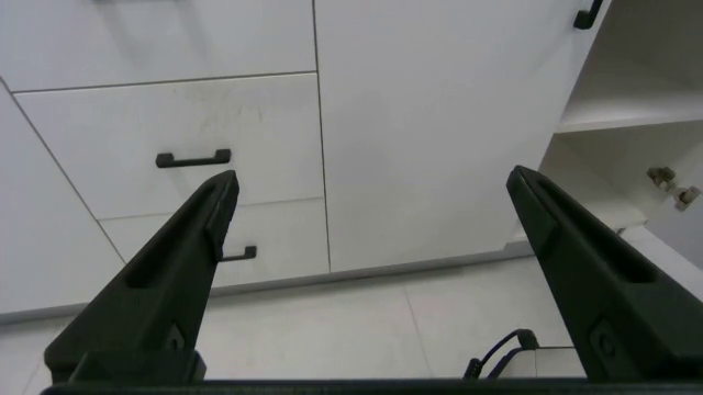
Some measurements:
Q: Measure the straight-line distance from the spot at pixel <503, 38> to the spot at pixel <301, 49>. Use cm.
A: about 27.3 cm
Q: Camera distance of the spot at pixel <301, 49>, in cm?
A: about 45.2 cm
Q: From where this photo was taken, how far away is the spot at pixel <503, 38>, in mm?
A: about 482 mm
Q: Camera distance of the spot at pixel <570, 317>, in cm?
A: about 9.5 cm
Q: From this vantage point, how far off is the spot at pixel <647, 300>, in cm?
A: about 7.5 cm
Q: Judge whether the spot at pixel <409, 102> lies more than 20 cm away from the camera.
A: yes
